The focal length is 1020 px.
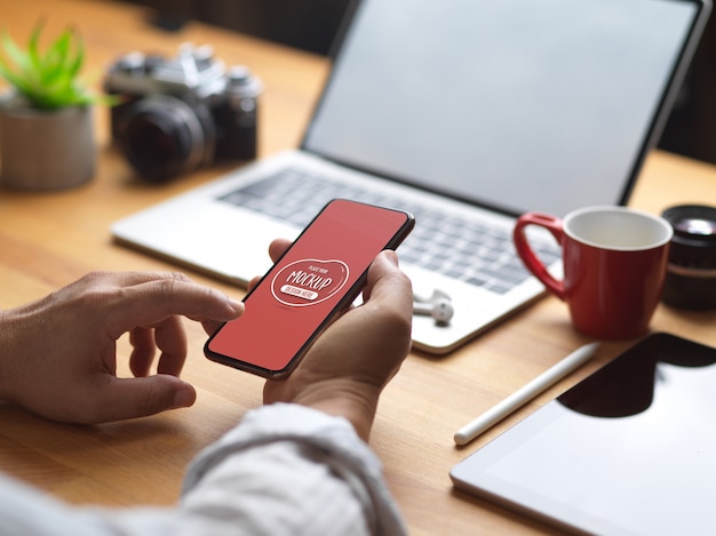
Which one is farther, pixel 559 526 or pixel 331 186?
pixel 331 186

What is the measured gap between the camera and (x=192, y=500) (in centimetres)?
54

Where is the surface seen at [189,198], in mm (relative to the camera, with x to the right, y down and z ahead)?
(-179, -74, 1084)

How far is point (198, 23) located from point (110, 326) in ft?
3.46

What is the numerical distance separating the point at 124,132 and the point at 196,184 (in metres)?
0.10

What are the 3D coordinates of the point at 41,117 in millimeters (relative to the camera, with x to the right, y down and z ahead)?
(-338, -161, 1092)

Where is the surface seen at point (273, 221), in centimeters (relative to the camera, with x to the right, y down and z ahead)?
(-8, -5, 103)

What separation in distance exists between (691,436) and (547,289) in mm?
219

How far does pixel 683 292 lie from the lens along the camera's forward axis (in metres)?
0.91

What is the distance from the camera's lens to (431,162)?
3.63 feet

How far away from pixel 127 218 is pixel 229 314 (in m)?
0.37

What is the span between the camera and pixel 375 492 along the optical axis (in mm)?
576

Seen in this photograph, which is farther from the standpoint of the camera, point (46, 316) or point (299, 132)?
point (299, 132)

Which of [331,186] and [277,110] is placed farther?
[277,110]

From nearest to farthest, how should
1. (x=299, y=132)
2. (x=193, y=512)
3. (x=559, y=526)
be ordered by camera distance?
(x=193, y=512), (x=559, y=526), (x=299, y=132)

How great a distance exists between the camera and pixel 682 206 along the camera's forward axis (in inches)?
36.6

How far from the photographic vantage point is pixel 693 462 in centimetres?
69

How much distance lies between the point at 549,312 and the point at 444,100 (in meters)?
0.32

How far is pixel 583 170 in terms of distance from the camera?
1023 millimetres

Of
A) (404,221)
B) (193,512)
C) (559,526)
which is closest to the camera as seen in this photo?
(193,512)

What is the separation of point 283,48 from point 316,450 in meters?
1.10

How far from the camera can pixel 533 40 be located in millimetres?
1089

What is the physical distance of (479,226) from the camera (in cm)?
103
